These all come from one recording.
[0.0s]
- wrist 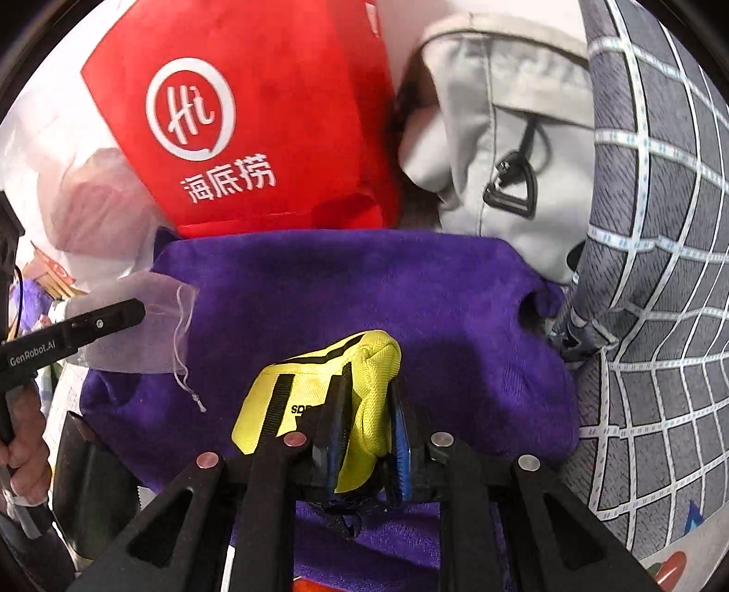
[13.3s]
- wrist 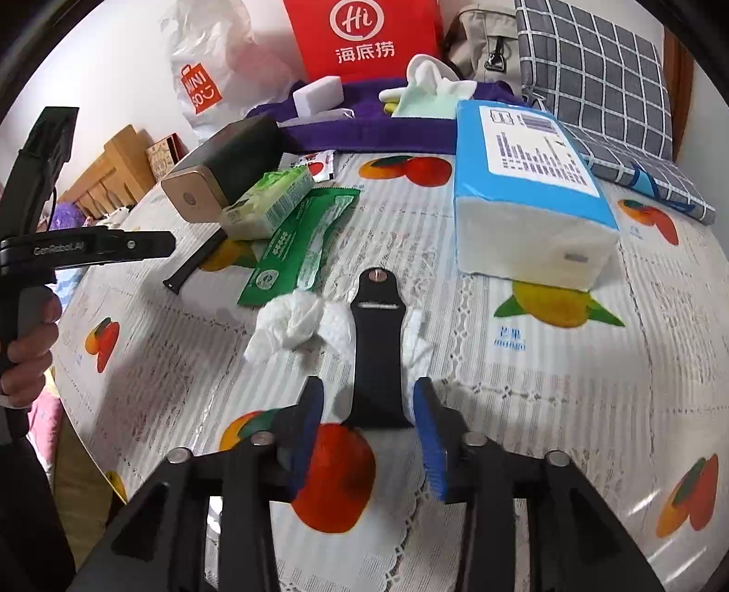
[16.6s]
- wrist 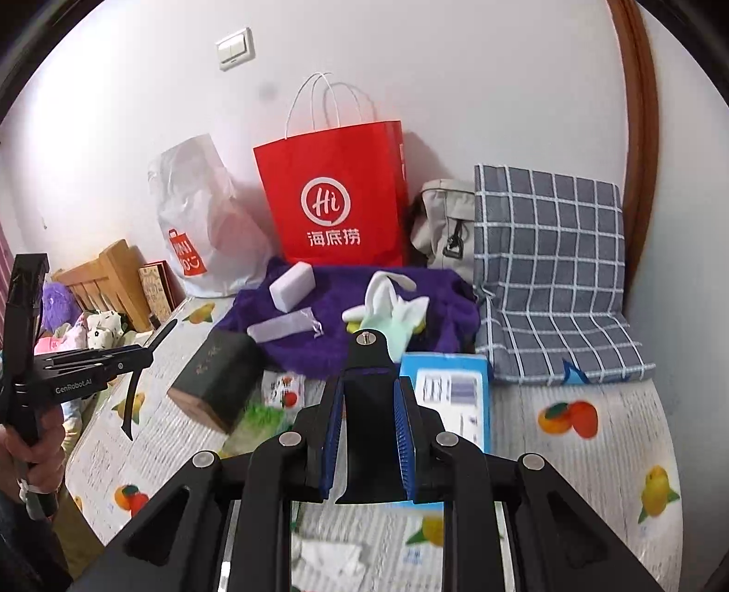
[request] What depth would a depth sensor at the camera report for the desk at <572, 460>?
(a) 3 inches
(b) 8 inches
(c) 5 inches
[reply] (b) 8 inches
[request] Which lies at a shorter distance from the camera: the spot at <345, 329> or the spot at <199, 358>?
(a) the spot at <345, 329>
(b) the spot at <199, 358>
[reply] (b) the spot at <199, 358>
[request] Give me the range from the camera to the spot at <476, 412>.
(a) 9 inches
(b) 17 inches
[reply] (a) 9 inches
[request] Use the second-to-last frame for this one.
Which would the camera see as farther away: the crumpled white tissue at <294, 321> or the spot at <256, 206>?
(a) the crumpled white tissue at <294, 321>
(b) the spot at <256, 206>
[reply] (b) the spot at <256, 206>
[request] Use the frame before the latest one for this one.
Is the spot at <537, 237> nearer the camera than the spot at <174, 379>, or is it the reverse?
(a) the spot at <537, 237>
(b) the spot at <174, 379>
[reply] (a) the spot at <537, 237>
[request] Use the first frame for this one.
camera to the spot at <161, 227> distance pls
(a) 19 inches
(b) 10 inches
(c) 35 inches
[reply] (b) 10 inches
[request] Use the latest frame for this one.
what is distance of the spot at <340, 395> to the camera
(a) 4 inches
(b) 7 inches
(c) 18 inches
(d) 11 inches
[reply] (a) 4 inches
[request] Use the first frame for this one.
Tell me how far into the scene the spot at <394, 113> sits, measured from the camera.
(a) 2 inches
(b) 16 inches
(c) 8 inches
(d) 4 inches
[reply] (c) 8 inches
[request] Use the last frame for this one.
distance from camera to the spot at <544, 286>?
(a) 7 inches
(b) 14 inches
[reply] (b) 14 inches
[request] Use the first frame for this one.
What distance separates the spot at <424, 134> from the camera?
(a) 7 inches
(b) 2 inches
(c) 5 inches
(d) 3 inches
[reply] (a) 7 inches
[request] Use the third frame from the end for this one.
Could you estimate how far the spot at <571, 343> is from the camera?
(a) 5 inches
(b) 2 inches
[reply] (a) 5 inches
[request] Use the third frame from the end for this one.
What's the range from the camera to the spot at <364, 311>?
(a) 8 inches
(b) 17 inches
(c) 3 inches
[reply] (a) 8 inches
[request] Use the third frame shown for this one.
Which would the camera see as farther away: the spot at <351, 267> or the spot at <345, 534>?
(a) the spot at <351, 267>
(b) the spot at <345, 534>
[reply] (a) the spot at <351, 267>
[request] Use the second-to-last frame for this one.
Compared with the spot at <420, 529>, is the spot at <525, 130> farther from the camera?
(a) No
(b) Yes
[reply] (b) Yes
